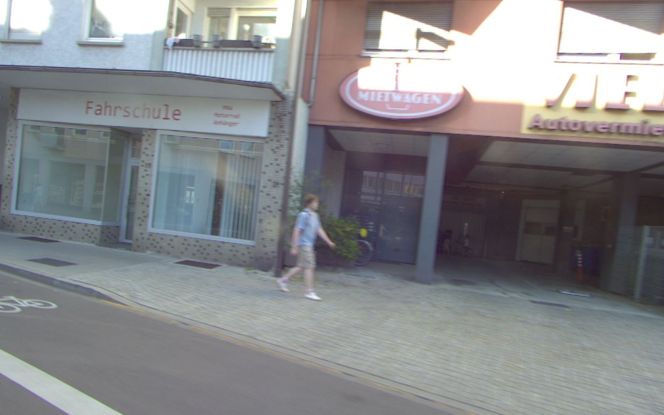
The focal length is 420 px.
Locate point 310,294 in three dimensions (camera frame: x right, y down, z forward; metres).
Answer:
(-0.38, 1.51, 7.53)

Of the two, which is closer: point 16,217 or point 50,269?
point 50,269

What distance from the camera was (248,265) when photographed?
32.2ft

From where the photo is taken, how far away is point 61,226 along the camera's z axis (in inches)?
429

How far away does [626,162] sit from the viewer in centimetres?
1143

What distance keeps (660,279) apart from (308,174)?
29.2 ft

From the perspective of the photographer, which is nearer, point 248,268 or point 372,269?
point 248,268

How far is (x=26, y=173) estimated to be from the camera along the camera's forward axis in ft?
37.8

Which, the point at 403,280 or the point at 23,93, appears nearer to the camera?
the point at 403,280

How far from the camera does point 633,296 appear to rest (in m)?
12.4

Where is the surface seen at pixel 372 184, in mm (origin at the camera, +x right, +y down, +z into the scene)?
(1381, -721, 14526)

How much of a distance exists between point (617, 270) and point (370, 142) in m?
8.09

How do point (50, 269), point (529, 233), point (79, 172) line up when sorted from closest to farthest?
point (50, 269), point (79, 172), point (529, 233)

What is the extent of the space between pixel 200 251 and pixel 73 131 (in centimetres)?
649

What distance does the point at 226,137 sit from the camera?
32.9 ft

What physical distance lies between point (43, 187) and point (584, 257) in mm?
20524

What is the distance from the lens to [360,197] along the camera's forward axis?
47.8 feet

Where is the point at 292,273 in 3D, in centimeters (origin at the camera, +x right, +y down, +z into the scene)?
(-74, 119, 786)

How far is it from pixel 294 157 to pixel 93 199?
8112 millimetres

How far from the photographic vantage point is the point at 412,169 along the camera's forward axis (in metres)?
14.3

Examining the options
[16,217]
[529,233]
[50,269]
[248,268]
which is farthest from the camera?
[529,233]

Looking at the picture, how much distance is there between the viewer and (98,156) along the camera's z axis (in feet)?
46.1

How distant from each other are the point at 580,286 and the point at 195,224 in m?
12.0
